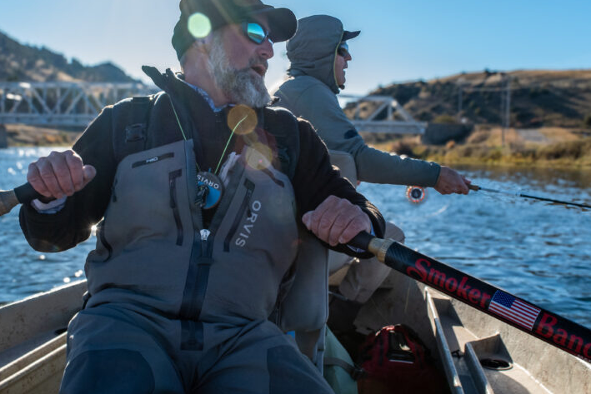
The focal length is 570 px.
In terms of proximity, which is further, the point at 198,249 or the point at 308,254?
the point at 308,254

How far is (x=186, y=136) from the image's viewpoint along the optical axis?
270 centimetres

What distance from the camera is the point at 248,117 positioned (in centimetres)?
293

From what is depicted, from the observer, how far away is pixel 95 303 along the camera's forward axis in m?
2.41

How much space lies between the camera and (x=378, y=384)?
4.02m

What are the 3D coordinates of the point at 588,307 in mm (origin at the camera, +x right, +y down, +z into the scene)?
(4684, 1770, 9316)

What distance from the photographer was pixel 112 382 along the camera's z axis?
2.02 metres

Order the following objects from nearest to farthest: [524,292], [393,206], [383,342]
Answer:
1. [383,342]
2. [524,292]
3. [393,206]

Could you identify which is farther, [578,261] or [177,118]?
[578,261]

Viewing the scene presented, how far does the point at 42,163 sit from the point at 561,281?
10.9 m

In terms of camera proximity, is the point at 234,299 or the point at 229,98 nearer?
the point at 234,299

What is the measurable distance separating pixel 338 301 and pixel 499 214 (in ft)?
63.1

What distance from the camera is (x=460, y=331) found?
5.12 metres

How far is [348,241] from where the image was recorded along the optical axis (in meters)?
2.61

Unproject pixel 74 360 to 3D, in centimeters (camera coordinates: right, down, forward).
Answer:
(-82, 61, 212)

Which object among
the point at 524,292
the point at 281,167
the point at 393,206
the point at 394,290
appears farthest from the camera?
the point at 393,206

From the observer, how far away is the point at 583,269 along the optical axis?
12.2 m

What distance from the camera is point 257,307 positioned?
2482 mm

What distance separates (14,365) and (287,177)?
1.90 metres

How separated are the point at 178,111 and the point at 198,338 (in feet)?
3.69

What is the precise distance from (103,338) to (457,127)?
79.9 metres

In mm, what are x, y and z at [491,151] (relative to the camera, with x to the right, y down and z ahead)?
(17959, -4217, 53207)

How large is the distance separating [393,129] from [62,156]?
76542 mm
